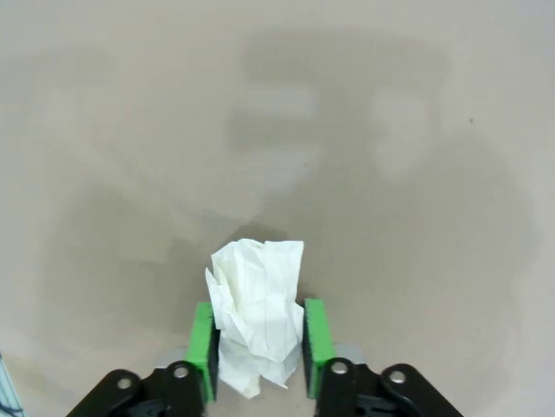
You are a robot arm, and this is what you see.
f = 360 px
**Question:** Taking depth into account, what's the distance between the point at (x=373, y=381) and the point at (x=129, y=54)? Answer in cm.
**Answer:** My estimate is 15.6cm.

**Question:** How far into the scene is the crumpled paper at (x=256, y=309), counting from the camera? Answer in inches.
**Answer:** 4.8in or so.

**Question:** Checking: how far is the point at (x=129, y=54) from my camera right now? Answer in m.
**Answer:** 0.137m from the camera.

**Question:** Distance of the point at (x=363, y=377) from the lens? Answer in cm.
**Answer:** 9.7cm from the camera.

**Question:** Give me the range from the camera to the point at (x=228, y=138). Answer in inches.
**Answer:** 5.6in.

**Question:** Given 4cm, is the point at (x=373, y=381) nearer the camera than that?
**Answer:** Nope

